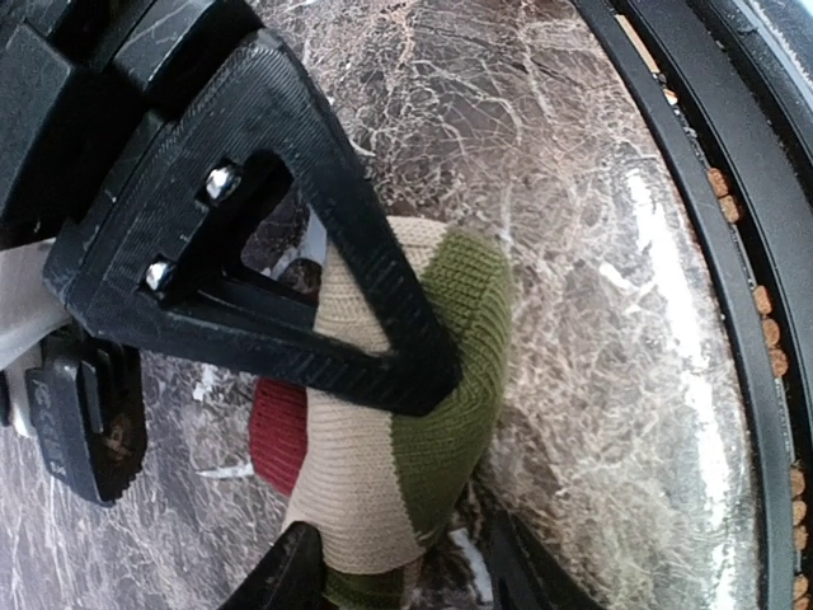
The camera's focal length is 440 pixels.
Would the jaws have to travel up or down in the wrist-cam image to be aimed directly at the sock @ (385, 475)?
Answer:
up
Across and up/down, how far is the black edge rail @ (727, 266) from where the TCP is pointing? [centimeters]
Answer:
9 to the right / 6 up
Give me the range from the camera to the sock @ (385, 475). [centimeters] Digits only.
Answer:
9
